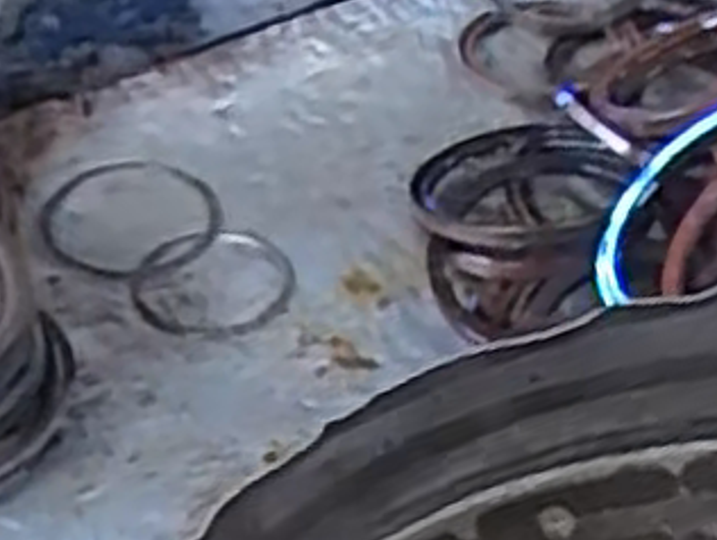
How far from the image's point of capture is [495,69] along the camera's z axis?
4.438 ft

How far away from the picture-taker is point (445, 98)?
1292mm

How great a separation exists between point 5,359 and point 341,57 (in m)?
0.535

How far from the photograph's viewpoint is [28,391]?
0.922m

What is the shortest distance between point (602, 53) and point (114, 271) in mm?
491

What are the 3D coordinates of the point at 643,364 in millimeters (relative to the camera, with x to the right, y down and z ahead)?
(112, 37, 589)

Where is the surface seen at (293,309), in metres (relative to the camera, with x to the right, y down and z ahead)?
(-0.047, 0.029, 1.117)

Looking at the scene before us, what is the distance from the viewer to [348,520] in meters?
0.578

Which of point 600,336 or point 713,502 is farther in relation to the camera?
point 713,502

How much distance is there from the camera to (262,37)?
4.381 ft

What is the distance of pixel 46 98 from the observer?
1.259 m

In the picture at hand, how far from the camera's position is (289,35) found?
1331mm

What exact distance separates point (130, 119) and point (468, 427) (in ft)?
2.427

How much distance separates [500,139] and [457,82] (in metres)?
0.109

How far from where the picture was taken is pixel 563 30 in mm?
1352

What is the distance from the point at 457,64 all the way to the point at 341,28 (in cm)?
10.9

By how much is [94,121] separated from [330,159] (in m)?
0.196

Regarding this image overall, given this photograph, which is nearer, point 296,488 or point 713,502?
point 296,488

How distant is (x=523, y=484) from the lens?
2.029 feet

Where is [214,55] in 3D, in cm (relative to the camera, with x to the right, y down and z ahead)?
(-12.5, -18.6, 133.1)
